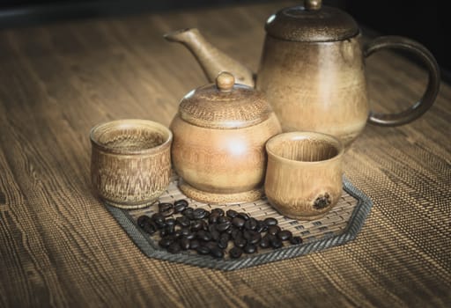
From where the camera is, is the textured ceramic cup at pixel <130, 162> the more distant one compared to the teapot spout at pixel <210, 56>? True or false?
false

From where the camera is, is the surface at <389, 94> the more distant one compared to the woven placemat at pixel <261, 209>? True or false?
true

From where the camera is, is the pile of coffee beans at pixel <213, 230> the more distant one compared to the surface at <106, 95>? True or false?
false

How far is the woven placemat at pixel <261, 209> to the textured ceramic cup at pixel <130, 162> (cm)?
10.8 cm

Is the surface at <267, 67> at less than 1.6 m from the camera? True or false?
true

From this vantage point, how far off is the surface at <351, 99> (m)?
0.830 m

